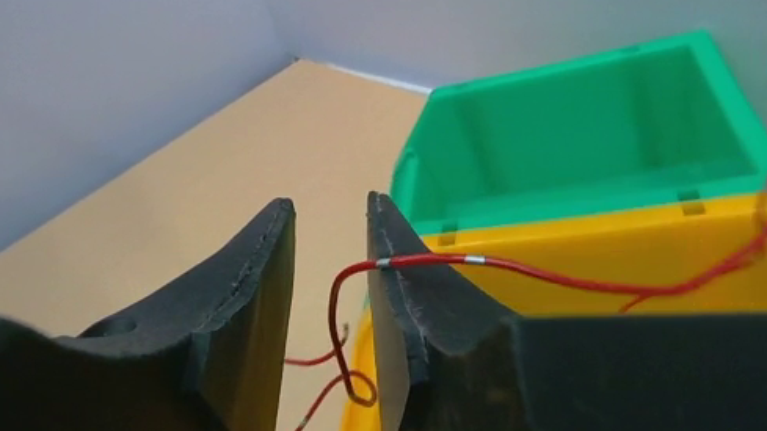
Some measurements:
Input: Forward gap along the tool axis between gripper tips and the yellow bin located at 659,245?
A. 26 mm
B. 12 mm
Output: A
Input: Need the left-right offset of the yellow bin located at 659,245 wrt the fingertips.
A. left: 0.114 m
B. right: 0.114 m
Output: B
